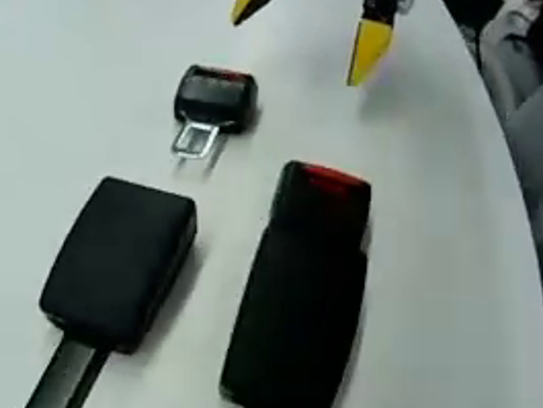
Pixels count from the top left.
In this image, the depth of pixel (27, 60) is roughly 12.6 in.
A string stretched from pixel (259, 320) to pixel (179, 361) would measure 1.6 in.
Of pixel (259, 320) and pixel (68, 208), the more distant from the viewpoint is pixel (68, 208).
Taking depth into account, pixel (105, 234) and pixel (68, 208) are 2.3 in apart.
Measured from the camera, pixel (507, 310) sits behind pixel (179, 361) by 1.9 in.
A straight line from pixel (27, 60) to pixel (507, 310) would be 15.9 in long.
